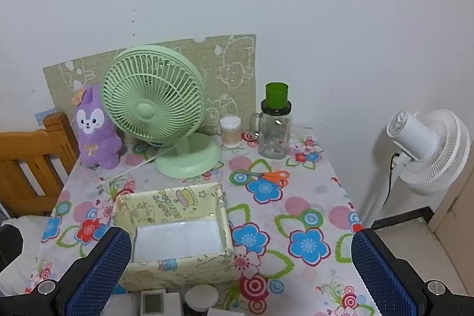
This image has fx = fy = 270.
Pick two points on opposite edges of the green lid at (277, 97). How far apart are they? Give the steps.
Physical size ≈ 6.3 cm
Endpoints: (277, 82), (277, 109)
Apparent size = 109 - 82 = 27 px
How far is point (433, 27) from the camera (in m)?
0.628
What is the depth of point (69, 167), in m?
0.731
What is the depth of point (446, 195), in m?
1.097
